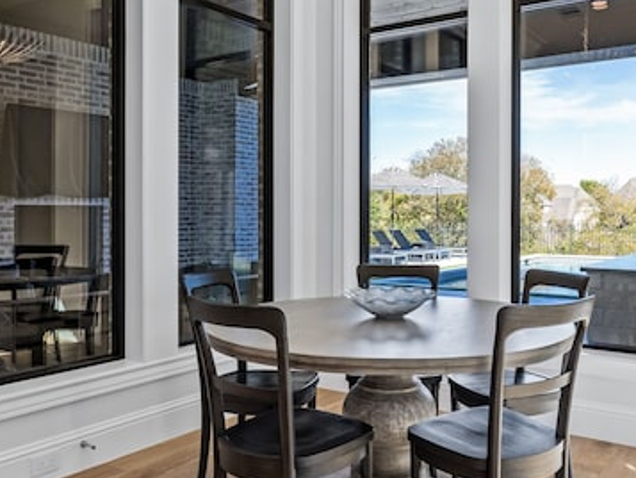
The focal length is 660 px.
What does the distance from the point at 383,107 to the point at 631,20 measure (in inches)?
63.3

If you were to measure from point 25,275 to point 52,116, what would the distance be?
725 mm

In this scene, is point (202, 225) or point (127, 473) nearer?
point (127, 473)

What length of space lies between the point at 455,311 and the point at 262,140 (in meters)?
2.05

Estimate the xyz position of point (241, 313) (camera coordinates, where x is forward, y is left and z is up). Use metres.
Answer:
(1.93, 0.21, -0.21)

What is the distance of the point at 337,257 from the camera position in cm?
423

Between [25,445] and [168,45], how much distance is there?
6.39ft

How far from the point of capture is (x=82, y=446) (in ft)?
10.2

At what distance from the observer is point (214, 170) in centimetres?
392

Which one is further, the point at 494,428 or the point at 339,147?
the point at 339,147

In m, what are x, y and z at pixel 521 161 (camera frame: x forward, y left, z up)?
(3.68, -1.17, 0.45)

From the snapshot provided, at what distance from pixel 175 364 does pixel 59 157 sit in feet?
3.81

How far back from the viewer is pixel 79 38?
10.7 feet

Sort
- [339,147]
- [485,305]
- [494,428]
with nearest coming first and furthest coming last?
[494,428]
[485,305]
[339,147]

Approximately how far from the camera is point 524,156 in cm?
367

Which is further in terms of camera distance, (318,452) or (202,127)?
(202,127)

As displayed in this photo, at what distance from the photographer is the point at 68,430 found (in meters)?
3.09

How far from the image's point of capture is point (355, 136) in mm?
4265

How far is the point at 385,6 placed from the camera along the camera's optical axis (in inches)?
165

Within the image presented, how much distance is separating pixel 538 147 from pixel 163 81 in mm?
2059

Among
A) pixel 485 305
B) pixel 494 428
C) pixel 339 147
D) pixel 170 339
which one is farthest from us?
pixel 339 147

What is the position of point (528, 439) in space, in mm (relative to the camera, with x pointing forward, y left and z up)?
(2016, -655, -623)

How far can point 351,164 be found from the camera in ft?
13.9
